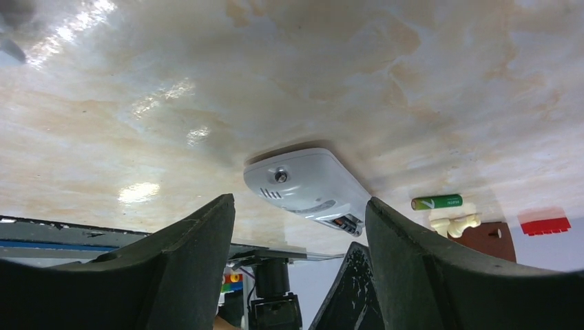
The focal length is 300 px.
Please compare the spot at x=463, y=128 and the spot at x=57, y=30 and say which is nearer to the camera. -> The spot at x=57, y=30 is closer to the camera.
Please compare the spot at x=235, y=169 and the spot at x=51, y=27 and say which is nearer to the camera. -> The spot at x=51, y=27 is closer to the camera.
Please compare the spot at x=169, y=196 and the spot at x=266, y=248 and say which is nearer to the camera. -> The spot at x=169, y=196 is closer to the camera.
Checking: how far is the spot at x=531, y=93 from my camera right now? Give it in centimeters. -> Close to 11.5 centimeters.
